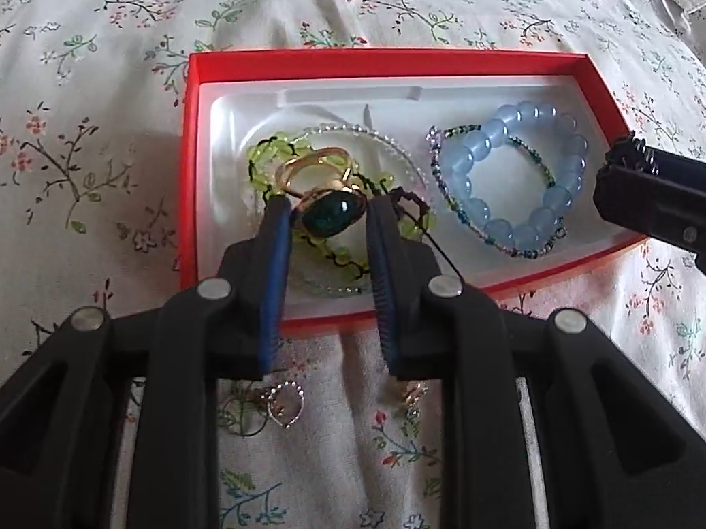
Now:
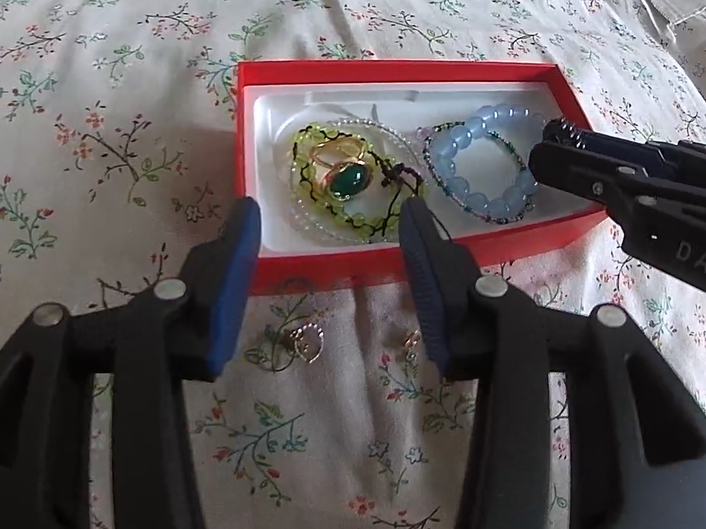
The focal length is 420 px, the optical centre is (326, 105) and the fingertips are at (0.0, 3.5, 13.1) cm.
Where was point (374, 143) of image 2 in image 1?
[364, 157]
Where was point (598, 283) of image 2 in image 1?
[627, 311]
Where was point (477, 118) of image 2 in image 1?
[496, 121]
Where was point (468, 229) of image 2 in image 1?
[489, 267]
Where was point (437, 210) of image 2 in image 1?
[445, 242]
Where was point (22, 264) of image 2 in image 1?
out of view
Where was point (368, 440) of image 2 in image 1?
[359, 508]
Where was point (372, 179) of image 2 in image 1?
[363, 210]
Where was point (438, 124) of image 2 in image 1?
[449, 128]
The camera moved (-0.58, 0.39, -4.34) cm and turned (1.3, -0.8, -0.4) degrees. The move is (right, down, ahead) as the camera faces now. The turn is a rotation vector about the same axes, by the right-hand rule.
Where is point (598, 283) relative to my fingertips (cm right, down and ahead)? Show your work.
In image 1: (627, 311)
Lens distortion: too large to triangulate
Depth by eye ≈ 19.1 cm
Right of the camera ≈ 15.9 cm
Down from the camera ≈ 10.4 cm
Offset = (right, down, depth) − fingertips = (15.9, 10.4, 19.1) − (0.0, 3.5, 13.1) = (15.9, 6.9, 6.0) cm
Between the fingers? no
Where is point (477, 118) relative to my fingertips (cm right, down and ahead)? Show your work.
In image 1: (496, 121)
Lens distortion: small
With the camera's turn undone = (496, 121) rotated by (-1.3, 0.8, 0.4) degrees = (503, 132)
Parallax in x = 503 − 477 = 26 px
Pixels from centre = 503 − 326 = 177 px
Depth = (focal length × move right − pixels from centre × move ahead) ÷ parallax = (420 × (-0.58) − 177 × (-4.34)) ÷ 26 = (-243.6 − (-768.18)) ÷ 26 = 524.58 ÷ 26 = 20.2 cm
Right of the camera ≈ 7.6 cm
Down from the camera ≈ 0.7 cm
Offset = (right, down, depth) − fingertips = (7.6, 0.7, 20.2) − (0.0, 3.5, 13.1) = (7.6, -2.8, 7.1) cm
Between the fingers? no
